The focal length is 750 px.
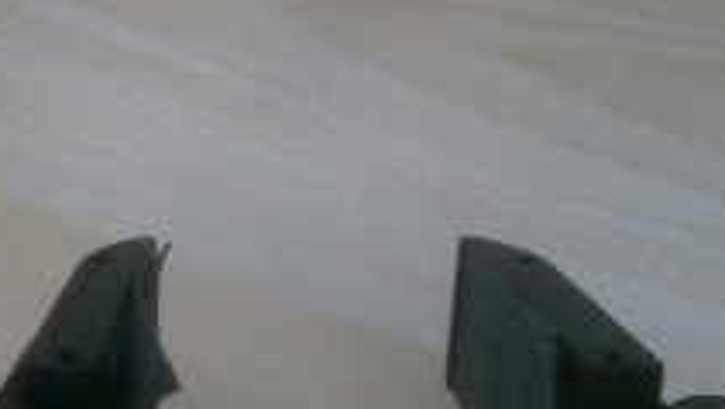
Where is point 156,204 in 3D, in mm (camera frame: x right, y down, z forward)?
(-45, 0, 160)

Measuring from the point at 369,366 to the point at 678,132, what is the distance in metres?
0.074

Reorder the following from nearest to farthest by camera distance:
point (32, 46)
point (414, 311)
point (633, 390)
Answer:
1. point (633, 390)
2. point (414, 311)
3. point (32, 46)

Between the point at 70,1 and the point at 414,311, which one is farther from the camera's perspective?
the point at 70,1

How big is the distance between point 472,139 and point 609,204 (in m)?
0.029

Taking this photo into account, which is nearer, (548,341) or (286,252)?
(548,341)

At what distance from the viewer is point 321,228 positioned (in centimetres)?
15.5

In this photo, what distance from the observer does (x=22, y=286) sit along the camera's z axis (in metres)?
0.157

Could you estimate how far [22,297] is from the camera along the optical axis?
0.156 m

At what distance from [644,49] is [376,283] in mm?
70

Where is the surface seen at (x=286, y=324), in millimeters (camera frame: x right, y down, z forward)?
(-16, 24, 150)

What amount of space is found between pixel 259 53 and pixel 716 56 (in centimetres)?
9.0

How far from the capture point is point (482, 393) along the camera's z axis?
0.321 ft

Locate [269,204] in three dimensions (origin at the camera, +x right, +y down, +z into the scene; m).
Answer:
(-0.020, 0.000, 0.157)

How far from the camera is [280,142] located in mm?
161

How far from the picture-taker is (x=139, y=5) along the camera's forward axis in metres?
0.172

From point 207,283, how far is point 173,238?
0.042 feet

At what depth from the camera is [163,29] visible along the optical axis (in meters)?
0.170

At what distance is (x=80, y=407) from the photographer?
6.7cm

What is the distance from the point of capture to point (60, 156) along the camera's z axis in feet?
0.542

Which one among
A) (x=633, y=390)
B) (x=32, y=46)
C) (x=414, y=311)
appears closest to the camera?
(x=633, y=390)

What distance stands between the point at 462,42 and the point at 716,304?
69 mm

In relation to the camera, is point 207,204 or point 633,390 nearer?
point 633,390
